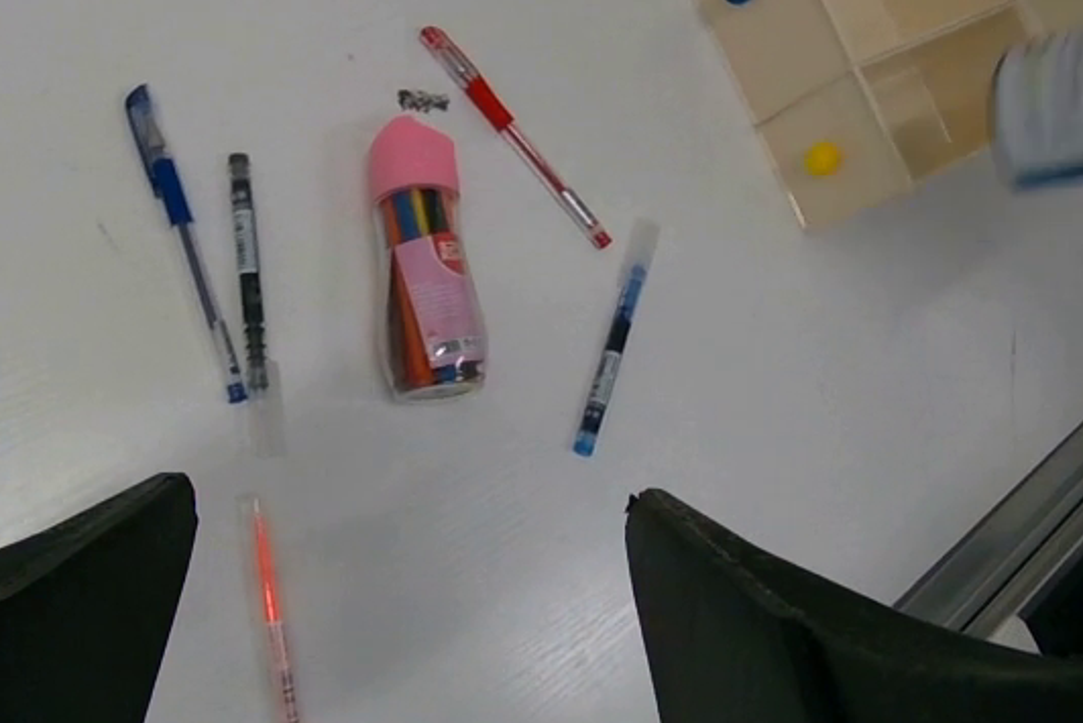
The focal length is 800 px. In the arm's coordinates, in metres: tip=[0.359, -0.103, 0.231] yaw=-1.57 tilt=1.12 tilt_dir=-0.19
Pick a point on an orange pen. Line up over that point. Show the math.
Orange pen: at (271, 612)
Going straight down, the gripper lands at: (248, 542)
Offset right in the image ≈ 0.011 m
Offset up in the image ≈ -0.030 m
Image right, in the arm's axes = (cos(yaw), sin(yaw)) = (cos(-1.57), sin(-1.57)) = (0.001, -1.000)
Image up, in the arm's axes = (-sin(yaw), cos(yaw)) = (1.000, 0.001)
Move = offset right × image right + offset up × image up = 0.011 × (0.001, -1.000) + (-0.030) × (1.000, 0.001) = (-0.030, -0.011) m
Target = tip + move = (0.359, -0.103) + (-0.030, -0.011) = (0.329, -0.114) m
Length of the move = √((-0.030)² + (-0.011)²) = 0.032 m
Lined up already (within 0.02 m)? 0.032 ≥ 0.02, so no
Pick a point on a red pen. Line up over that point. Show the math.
Red pen: at (459, 66)
Going straight down, the gripper lands at: (248, 542)
Offset right in the image ≈ 0.094 m
Offset up in the image ≈ 0.248 m
Image right, in the arm's axes = (cos(yaw), sin(yaw)) = (cos(-1.57), sin(-1.57)) = (0.001, -1.000)
Image up, in the arm's axes = (-sin(yaw), cos(yaw)) = (1.000, 0.001)
Move = offset right × image right + offset up × image up = 0.094 × (0.001, -1.000) + 0.248 × (1.000, 0.001) = (0.248, -0.094) m
Target = tip + move = (0.359, -0.103) + (0.248, -0.094) = (0.607, -0.197) m
Length of the move = √(0.248² + (-0.094)²) = 0.265 m
Lined up already (within 0.02 m)? 0.265 ≥ 0.02, so no
